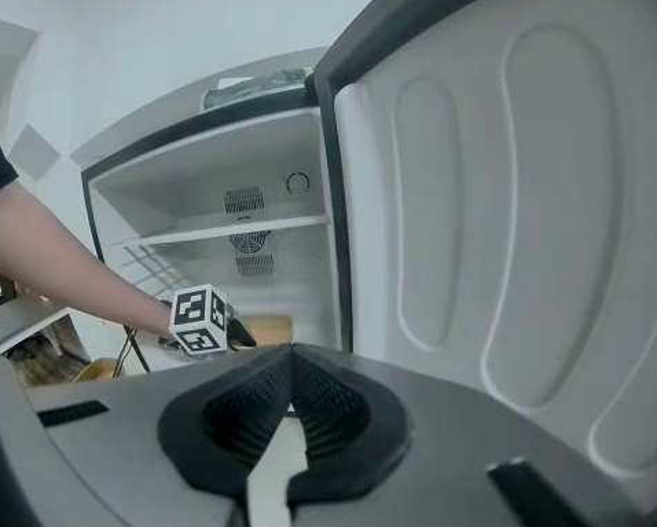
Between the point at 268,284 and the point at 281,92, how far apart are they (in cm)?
38.5

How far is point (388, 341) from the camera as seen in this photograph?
15.2cm

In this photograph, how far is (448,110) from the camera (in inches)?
2.76

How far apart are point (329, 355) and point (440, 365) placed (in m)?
0.068

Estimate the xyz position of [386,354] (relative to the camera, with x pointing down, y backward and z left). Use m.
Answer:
(0.071, -0.157, -0.046)

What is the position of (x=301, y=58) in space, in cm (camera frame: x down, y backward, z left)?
(-48.8, -36.1, 4.7)

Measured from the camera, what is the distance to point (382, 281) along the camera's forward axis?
13.8cm

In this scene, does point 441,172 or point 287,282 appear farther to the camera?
point 287,282

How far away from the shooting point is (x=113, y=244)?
0.238 metres

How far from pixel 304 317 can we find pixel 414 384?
0.440m

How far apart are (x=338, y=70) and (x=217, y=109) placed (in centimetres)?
14.5

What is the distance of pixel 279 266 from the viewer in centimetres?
44.9

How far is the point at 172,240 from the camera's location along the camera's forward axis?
25.7 centimetres

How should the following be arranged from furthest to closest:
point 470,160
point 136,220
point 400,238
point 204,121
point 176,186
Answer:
1. point 176,186
2. point 136,220
3. point 204,121
4. point 400,238
5. point 470,160

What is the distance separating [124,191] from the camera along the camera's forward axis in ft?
0.818

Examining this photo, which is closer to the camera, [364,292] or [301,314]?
[364,292]

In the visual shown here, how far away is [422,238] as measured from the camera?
10.7 cm

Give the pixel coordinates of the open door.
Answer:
[546, 213]
